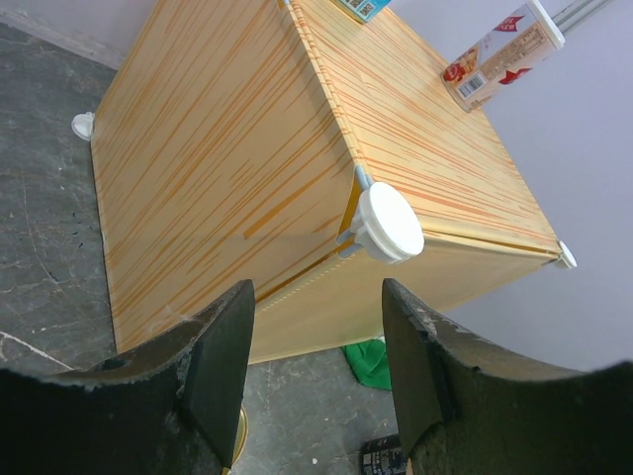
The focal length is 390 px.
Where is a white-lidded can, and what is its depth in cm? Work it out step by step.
Position in the image: (526, 37)
Edges: (485, 35), (517, 78)
Size in pixels = sqrt((517 - 485)^2 + (78 - 35)^2) = 54 px
Actual size ≈ 6.2 cm
Depth = focal length * actual size / size in pixels = 390 * 6.2 / 54 = 44.8 cm
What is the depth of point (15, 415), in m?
0.037
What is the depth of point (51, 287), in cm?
34.2
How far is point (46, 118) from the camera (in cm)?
42.1
